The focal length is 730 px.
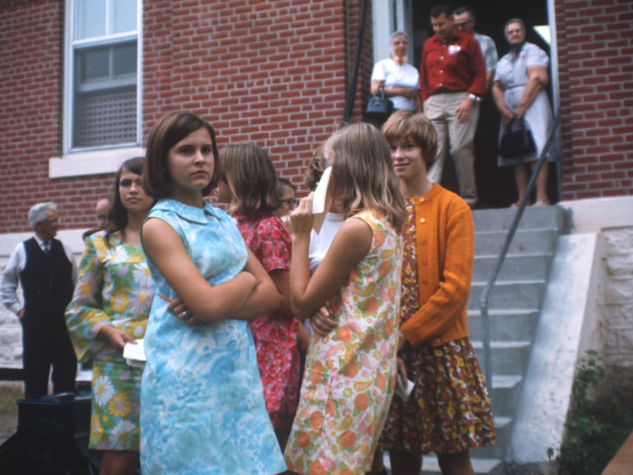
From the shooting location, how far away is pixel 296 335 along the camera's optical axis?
3.32 meters

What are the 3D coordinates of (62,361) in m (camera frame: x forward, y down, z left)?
(6.77, 1.15, 2.35)

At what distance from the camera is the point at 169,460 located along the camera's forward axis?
224cm

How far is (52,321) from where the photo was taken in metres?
6.72

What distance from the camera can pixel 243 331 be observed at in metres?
2.45

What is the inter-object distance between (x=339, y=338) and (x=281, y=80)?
5815 millimetres

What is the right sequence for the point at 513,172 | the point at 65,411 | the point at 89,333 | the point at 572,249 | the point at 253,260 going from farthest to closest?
the point at 513,172 > the point at 572,249 > the point at 65,411 > the point at 89,333 > the point at 253,260

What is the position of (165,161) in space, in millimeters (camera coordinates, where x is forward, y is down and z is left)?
(2510, -261, 518)

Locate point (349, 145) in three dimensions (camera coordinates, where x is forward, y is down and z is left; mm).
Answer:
(2885, -362, -131)

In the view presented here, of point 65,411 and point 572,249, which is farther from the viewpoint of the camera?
point 572,249

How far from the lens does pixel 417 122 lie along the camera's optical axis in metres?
3.41

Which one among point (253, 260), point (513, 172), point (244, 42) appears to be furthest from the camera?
point (513, 172)

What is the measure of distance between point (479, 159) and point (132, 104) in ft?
17.1

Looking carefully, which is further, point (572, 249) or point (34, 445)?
point (572, 249)

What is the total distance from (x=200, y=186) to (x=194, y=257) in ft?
0.93

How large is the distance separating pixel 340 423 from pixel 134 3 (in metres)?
7.94

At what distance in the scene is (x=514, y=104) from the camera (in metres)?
7.23

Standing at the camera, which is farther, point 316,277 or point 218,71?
point 218,71

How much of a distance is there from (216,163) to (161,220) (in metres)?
0.42

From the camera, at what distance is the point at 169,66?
8.59 metres

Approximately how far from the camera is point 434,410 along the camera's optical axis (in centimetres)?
318

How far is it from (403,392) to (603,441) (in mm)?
2699

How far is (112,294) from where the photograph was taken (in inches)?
128
